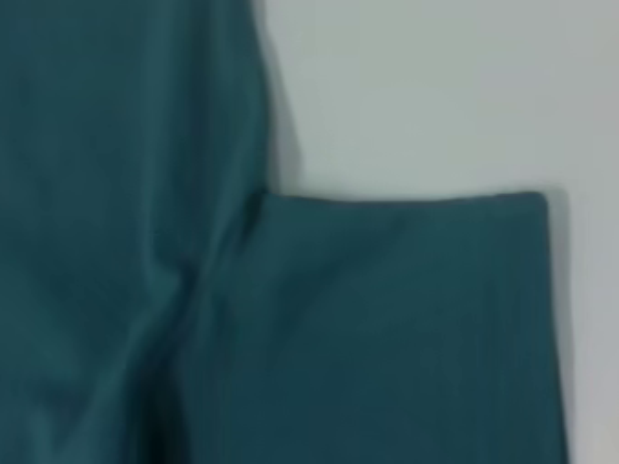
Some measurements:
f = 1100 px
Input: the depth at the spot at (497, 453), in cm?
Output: 25.9
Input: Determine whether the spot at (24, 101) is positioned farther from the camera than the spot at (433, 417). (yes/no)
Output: Yes
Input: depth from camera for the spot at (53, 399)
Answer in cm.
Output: 31.4
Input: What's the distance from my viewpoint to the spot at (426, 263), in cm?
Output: 28.2
